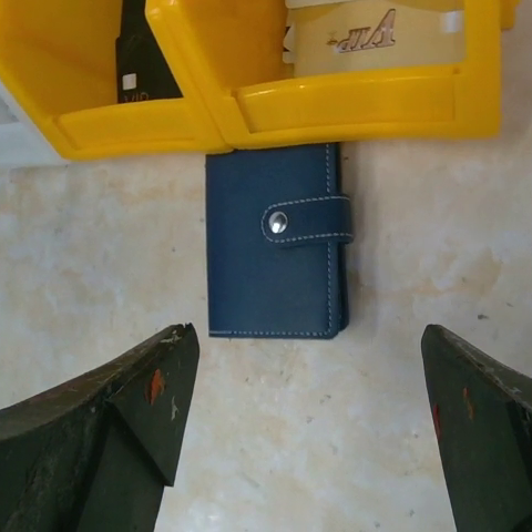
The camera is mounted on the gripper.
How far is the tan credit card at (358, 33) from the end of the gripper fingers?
147 mm
